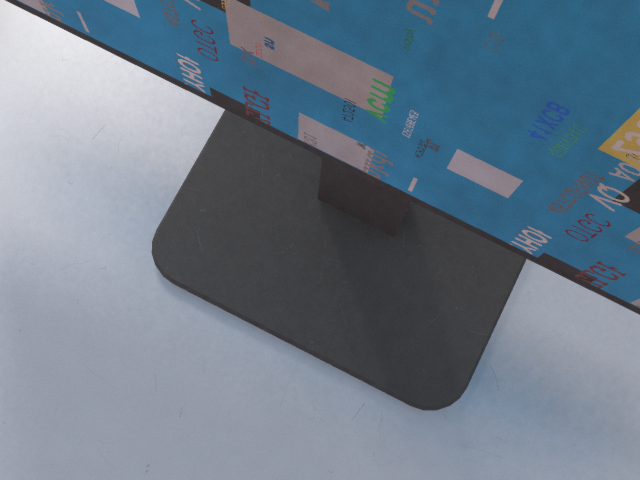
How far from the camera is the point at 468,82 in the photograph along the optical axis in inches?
12.27

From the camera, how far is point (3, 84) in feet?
1.973

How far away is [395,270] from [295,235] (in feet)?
0.222

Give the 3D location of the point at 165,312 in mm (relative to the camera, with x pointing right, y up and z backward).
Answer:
(-98, -46, -570)

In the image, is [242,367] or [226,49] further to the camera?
[242,367]

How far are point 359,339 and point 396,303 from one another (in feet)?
0.108

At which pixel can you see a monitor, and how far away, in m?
(412, 123), 0.368 m

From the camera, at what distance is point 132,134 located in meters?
0.596

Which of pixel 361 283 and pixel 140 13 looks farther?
pixel 361 283

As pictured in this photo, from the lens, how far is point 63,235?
57.9 centimetres

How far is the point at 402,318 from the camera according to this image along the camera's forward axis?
1.851ft

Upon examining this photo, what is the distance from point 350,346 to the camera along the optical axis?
1.834 ft

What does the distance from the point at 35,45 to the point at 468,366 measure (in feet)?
1.175

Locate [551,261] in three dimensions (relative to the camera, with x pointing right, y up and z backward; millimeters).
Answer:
(114, -11, -441)

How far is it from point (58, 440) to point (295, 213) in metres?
0.203

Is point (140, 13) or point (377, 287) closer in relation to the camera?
point (140, 13)

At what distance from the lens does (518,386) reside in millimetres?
567

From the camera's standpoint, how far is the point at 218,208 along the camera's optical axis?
1.891 feet
